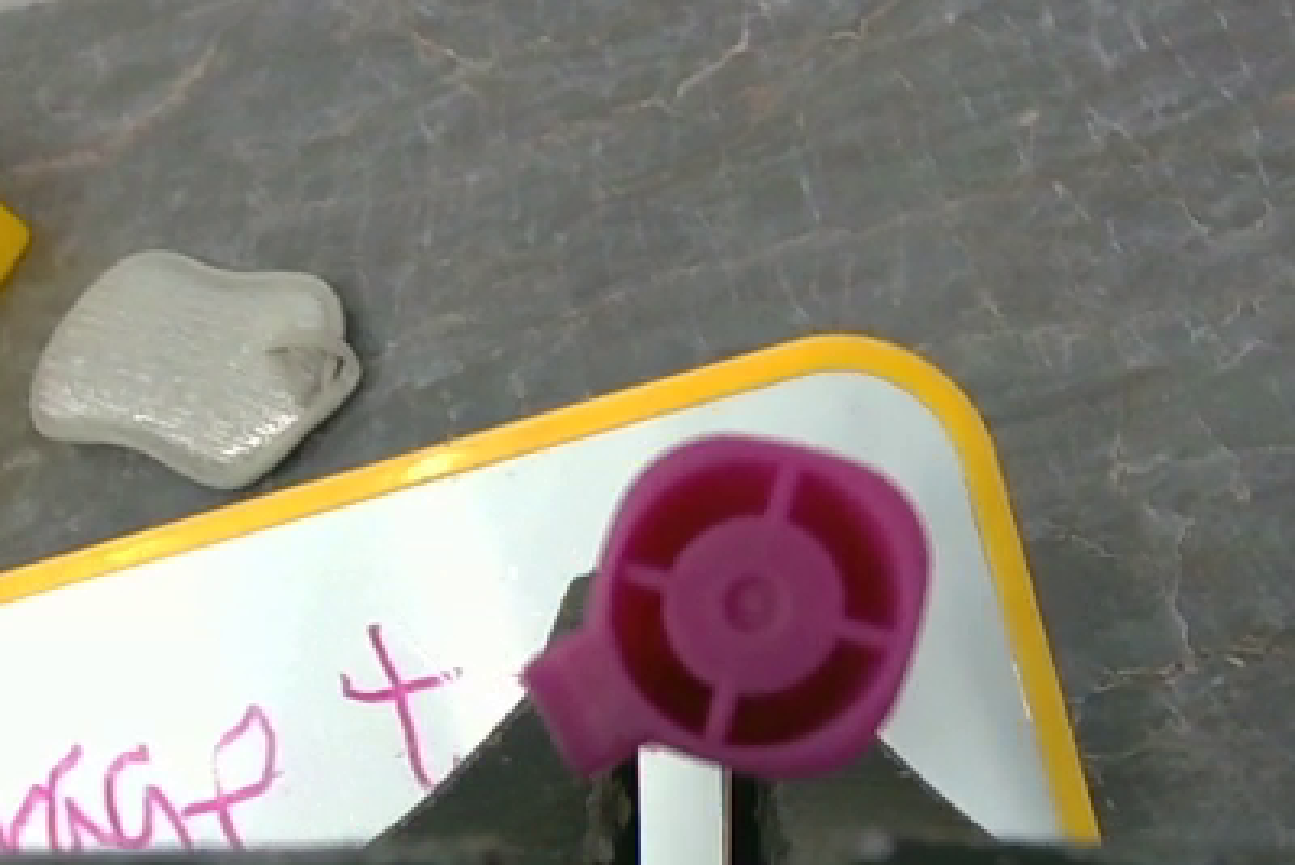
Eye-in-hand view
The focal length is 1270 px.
Question: Looking at the picture, what's the actual width of the magenta marker seen at column 746, row 600, in millimetres? Answer in a sentence.
Answer: The span of the magenta marker seen at column 746, row 600 from edge to edge is 19 mm.

Question: So how far away from us is the writing seen at column 37, row 801 in this picture, in millimetres? Answer in a sentence.
Answer: The depth of the writing seen at column 37, row 801 is 248 mm.

Question: What's the distance from my viewpoint to the magenta marker seen at column 746, row 600, in millimetres? Answer in a sentence.
Answer: The magenta marker seen at column 746, row 600 has a depth from the camera of 70 mm.

